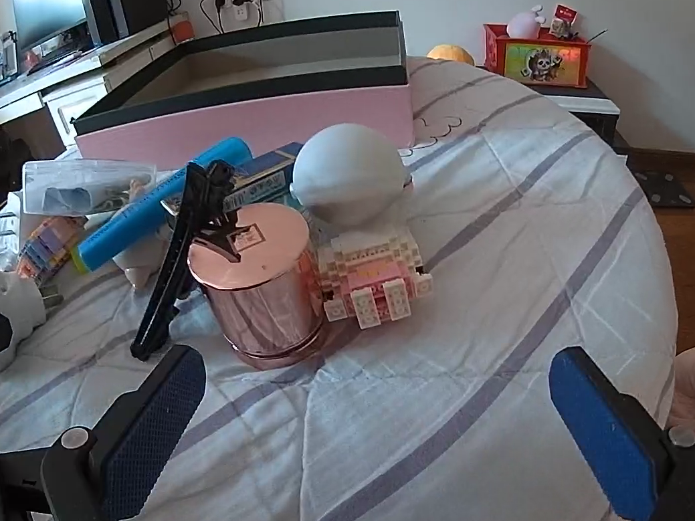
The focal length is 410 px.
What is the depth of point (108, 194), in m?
0.209
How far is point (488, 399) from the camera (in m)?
0.133
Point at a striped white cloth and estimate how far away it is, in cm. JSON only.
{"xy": [449, 412], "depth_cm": 13.2}
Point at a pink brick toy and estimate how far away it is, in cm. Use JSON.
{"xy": [376, 275], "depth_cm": 15.7}
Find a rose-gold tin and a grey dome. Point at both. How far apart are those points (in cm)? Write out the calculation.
Rose-gold tin: pixel (262, 285), depth: about 13.3 cm
Grey dome: pixel (349, 173), depth: about 16.1 cm
Gap in the image plane: about 4.9 cm
Depth gap = 16.1 - 13.3 = 2.8 cm
Distance = sqrt(gap in the image plane^2 + depth gap^2) = sqrt(4.9^2 + 2.8^2) = 5.6 cm
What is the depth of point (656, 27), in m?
1.165
